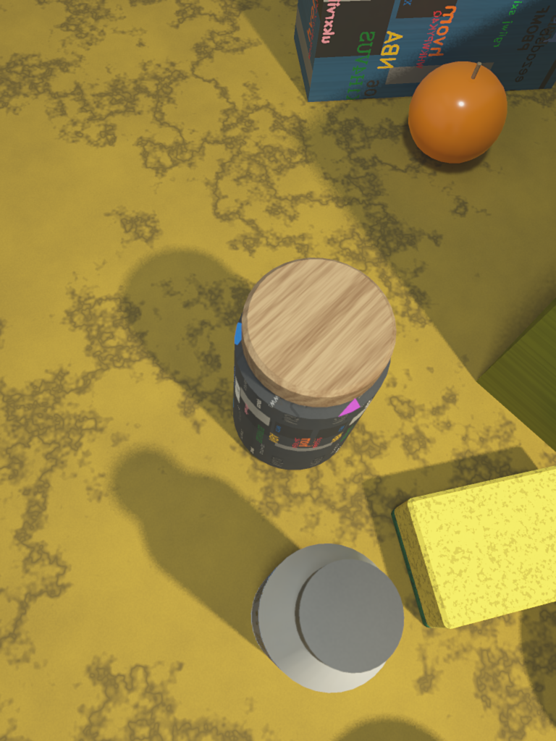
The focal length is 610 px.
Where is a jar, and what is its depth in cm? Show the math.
Pixel: (308, 360)
Endpoints: (235, 340), (380, 388)
Size in pixels = √((380 - 235)² + (388 - 340)²) = 153 px
Real size ≈ 6.1 cm
Depth = focal length · real size / size in pixels = 610 · 6.1 / 153 = 24.3 cm
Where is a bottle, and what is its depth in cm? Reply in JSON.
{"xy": [328, 617], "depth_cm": 17.1}
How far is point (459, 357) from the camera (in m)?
0.36
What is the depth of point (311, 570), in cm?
19.6
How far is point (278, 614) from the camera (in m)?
0.20
